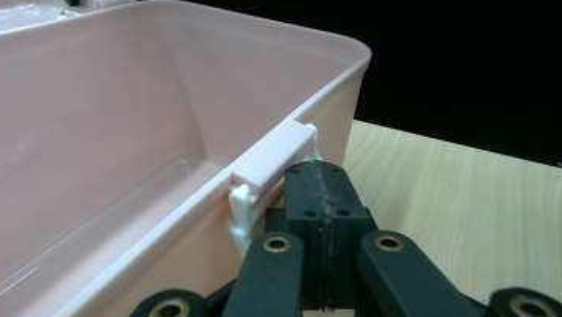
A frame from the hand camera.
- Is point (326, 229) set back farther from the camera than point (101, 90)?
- no
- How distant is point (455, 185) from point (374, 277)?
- 25.0 cm
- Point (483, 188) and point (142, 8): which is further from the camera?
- point (483, 188)
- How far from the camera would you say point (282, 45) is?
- 20.9 cm
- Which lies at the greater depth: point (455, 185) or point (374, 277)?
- point (455, 185)
